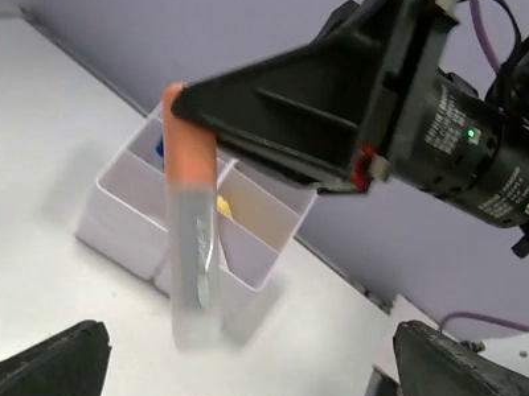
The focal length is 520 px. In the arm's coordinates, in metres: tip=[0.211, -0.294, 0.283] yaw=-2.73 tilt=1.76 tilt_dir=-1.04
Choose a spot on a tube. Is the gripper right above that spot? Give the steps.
Tube: at (193, 247)
Spot straight below the gripper: below the picture
Offset right in the picture ≈ -0.012 m
Offset up in the picture ≈ 0.076 m
Picture right, in the arm's axes = (cos(yaw), sin(yaw)) = (cos(-2.73), sin(-2.73)) = (-0.916, -0.400)
Picture up, in the arm's axes = (-sin(yaw), cos(yaw)) = (0.400, -0.916)
Move = offset right × picture right + offset up × picture up = -0.012 × (-0.916, -0.400) + 0.076 × (0.400, -0.916) = (0.041, -0.065) m
New position = tip + move = (0.211, -0.294) + (0.041, -0.065) = (0.252, -0.359) m
Length of the move = √(0.041² + (-0.065)²) = 0.077 m
Lined up (within 0.02 m)? 0.077 ≥ 0.02, so no
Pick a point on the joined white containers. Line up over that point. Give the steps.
Joined white containers: at (123, 199)
Spot straight below the gripper: below the picture
Offset right in the picture ≈ -0.044 m
Offset up in the picture ≈ 0.346 m
Picture right, in the arm's axes = (cos(yaw), sin(yaw)) = (cos(-2.73), sin(-2.73)) = (-0.916, -0.400)
Picture up, in the arm's axes = (-sin(yaw), cos(yaw)) = (0.400, -0.916)
Move = offset right × picture right + offset up × picture up = -0.044 × (-0.916, -0.400) + 0.346 × (0.400, -0.916) = (0.179, -0.299) m
New position = tip + move = (0.211, -0.294) + (0.179, -0.299) = (0.390, -0.593) m
Length of the move = √(0.179² + (-0.299)²) = 0.348 m
Lined up to begin with (within 0.02 m)? 0.348 ≥ 0.02, so no
